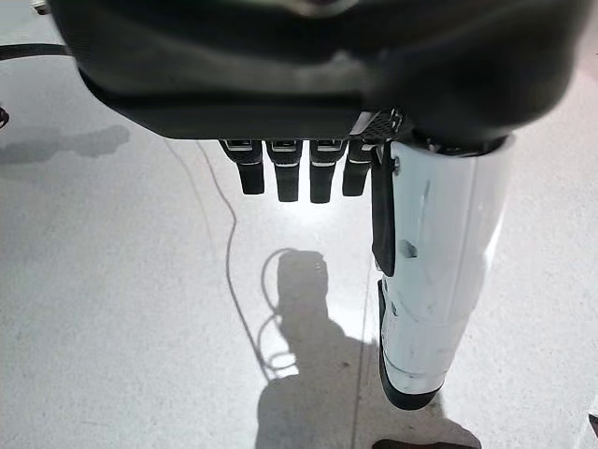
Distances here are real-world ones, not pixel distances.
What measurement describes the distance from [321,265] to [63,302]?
460mm

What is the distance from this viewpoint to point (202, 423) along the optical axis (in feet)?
1.450

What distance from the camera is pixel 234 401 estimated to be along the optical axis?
44.9 cm

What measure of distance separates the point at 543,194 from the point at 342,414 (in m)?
0.503

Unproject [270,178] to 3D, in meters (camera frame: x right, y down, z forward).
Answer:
(-0.069, -0.084, 0.594)

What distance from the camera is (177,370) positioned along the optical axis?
472 millimetres

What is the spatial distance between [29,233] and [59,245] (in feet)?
0.259

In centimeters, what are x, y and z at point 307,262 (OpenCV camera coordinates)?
(0.4, 7.2, 52.2)

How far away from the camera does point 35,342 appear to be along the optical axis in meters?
0.511

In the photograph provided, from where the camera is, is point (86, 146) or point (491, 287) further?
point (86, 146)

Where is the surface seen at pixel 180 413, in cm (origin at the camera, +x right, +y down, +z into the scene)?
(-18.5, 28.6, 44.9)

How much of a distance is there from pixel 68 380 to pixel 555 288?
0.786 metres

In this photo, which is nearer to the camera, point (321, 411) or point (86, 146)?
point (321, 411)

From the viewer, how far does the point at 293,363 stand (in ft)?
1.513

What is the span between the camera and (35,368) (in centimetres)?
49.6

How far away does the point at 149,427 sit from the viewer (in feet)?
1.465

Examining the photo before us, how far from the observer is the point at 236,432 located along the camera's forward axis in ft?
1.423

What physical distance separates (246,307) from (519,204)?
508 millimetres

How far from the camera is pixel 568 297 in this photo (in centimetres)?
46.5

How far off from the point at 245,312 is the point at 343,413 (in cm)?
20.7
